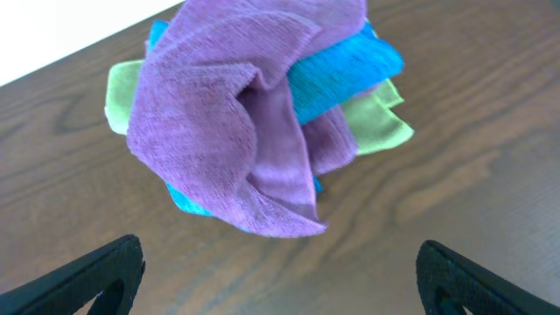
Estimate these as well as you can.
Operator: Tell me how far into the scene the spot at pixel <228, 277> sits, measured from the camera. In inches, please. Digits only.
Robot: 10.4
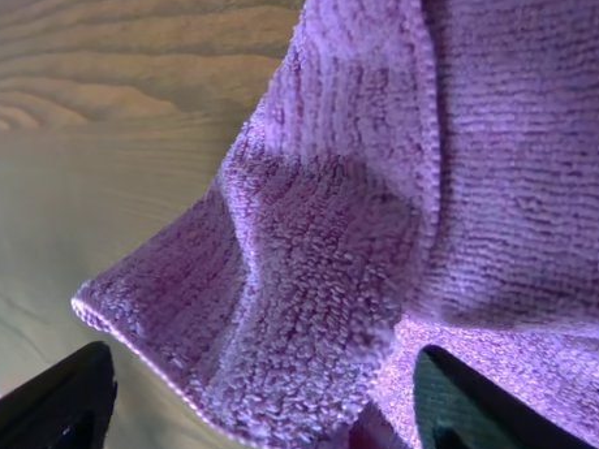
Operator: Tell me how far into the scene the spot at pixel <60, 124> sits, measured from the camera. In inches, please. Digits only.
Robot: 9.8
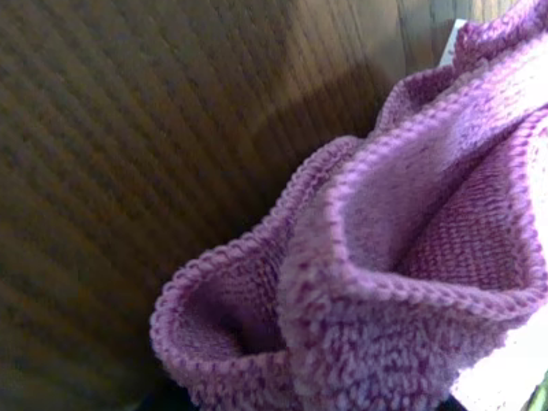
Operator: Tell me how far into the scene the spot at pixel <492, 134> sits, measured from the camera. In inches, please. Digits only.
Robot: 3.3
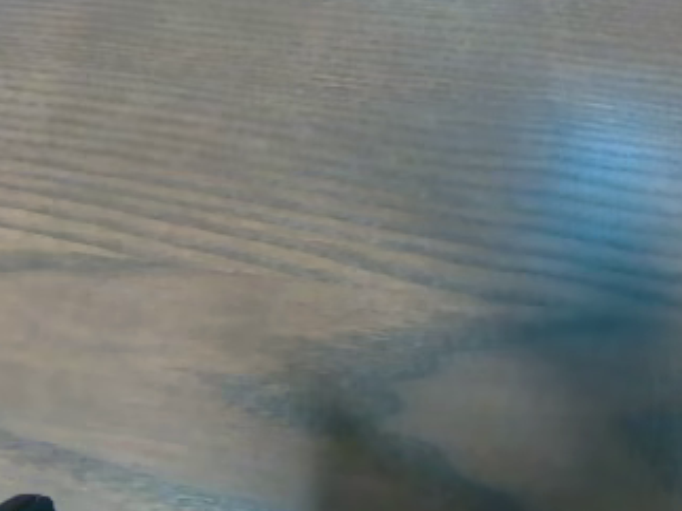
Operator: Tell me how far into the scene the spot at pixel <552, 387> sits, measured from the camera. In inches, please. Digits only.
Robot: 7.7
